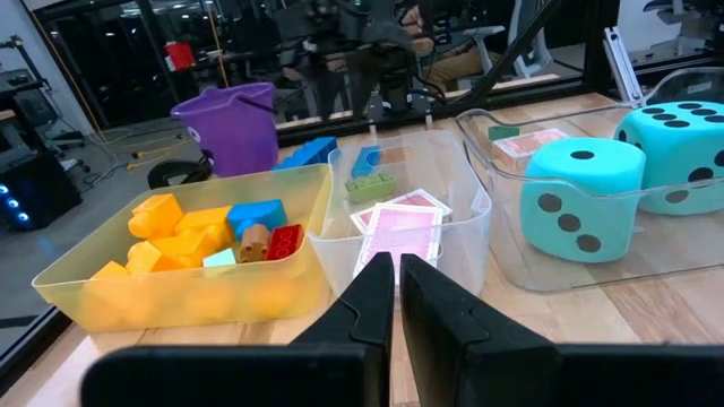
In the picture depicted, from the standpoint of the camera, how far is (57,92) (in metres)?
4.152

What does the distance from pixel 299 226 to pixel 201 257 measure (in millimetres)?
109

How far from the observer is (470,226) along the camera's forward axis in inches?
9.83

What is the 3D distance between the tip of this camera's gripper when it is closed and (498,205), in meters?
0.184

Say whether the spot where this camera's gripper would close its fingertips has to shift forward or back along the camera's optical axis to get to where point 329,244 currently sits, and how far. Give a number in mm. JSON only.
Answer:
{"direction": "forward", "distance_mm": 152}

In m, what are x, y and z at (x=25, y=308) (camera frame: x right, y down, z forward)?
(-1.874, 0.559, 2.005)

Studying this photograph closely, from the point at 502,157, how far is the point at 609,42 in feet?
1.109

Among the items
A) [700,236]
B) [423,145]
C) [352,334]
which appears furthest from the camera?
[423,145]

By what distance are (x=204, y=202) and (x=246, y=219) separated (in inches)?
3.37

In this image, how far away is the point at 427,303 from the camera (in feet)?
0.247

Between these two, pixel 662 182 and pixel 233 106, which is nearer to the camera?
pixel 662 182

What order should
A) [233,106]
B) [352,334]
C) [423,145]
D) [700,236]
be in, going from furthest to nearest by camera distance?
[233,106]
[423,145]
[700,236]
[352,334]

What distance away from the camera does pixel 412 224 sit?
0.338m

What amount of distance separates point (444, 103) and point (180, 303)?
0.587m

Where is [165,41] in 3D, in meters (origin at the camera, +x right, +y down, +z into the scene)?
(-2.285, -1.911, 4.176)

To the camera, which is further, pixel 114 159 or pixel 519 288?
pixel 114 159

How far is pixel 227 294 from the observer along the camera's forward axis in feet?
1.001

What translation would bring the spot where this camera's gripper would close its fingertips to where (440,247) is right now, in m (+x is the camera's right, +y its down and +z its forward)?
(0.044, 0.009, 0.152)

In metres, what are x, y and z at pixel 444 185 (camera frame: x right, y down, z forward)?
(0.101, -0.027, 0.464)

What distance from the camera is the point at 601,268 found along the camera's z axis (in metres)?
0.279

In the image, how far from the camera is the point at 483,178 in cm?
48.0

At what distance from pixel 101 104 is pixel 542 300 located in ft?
18.048

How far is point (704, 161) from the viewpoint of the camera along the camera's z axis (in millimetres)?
301

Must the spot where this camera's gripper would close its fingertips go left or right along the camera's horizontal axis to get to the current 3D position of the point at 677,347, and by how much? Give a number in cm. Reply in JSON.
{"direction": "right", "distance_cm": 2.1}

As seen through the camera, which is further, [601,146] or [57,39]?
[57,39]

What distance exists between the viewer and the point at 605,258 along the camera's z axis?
271 mm

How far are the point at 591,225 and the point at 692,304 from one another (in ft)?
0.286
